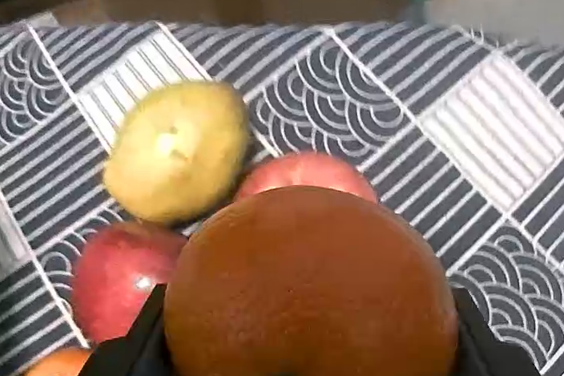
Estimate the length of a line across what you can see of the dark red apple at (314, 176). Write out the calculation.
Actual size ≈ 5.1 cm
Edge pixels: (246, 175), (364, 177)
Size in the image = sqrt((364 - 246)^2 + (177 - 175)^2) = 118 px
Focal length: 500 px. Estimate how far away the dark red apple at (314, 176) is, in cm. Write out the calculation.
Distance = focal length * actual size / size in the image = 500 * 5.1 / 118 = 21.6 cm
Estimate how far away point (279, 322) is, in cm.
7.9
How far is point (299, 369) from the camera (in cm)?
7.8
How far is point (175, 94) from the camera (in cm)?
22.4
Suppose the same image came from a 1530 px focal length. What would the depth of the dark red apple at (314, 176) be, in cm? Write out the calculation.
Distance = focal length * actual size / size in the image = 1530 * 5.1 / 118 = 66.1 cm
